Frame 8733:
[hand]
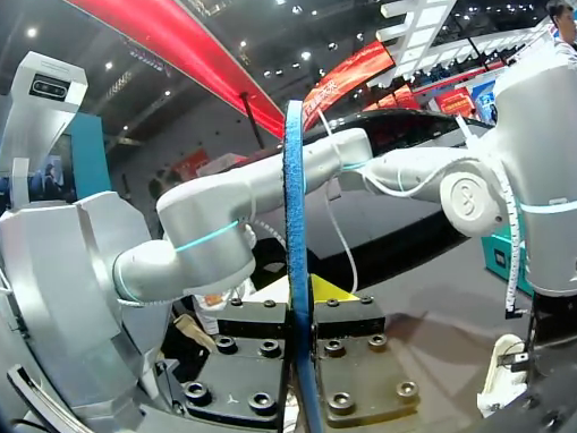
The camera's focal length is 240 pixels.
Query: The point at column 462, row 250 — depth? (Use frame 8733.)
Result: 0.78 metres
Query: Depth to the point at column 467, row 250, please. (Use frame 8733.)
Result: 0.76 metres
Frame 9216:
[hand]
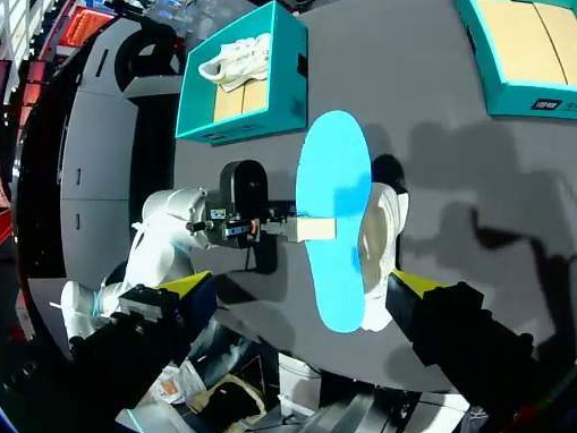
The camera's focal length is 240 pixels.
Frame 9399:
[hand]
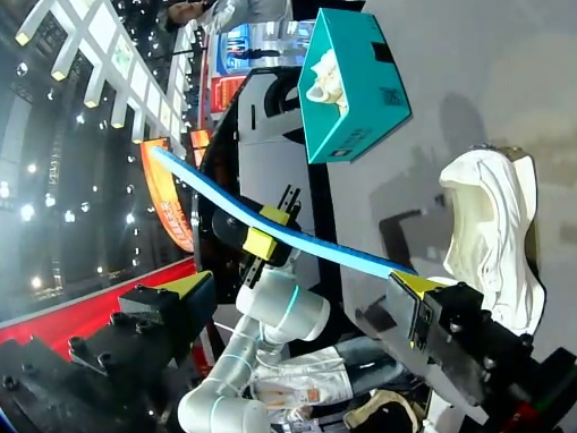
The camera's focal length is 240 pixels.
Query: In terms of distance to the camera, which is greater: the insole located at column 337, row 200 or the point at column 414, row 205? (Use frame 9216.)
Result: The point at column 414, row 205
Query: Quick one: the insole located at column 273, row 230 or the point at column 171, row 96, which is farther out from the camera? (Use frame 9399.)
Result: The point at column 171, row 96
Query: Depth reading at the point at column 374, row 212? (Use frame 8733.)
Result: 2.51 metres
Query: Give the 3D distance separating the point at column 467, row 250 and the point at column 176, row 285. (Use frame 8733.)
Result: 0.98 metres
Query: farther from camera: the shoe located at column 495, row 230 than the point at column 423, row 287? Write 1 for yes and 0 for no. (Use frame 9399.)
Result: 1
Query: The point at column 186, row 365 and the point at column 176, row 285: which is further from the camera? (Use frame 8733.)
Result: The point at column 186, row 365
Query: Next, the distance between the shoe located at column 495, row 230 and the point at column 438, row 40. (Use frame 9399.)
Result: 0.32 metres
